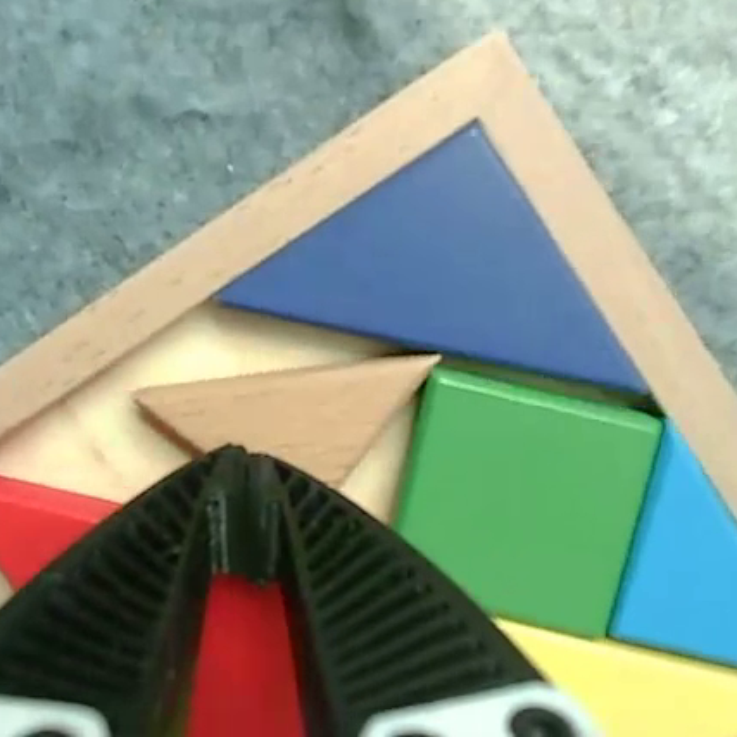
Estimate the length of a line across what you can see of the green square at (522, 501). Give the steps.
Physical span ≈ 3.5 cm
Endpoints: (406, 473), (632, 529)
Span in the image = sqrt((632 - 406)^2 + (529 - 473)^2) = 233 px
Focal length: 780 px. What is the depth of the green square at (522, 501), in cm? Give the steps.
Distance = focal length * physical span / span in the image = 780 * 3.5 / 233 = 11.7 cm
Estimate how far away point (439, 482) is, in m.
0.12
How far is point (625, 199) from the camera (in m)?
0.12
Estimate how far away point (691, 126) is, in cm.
12.1
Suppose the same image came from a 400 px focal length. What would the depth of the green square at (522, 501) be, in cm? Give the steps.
Distance = focal length * physical span / span in the image = 400 * 3.5 / 233 = 6.0 cm
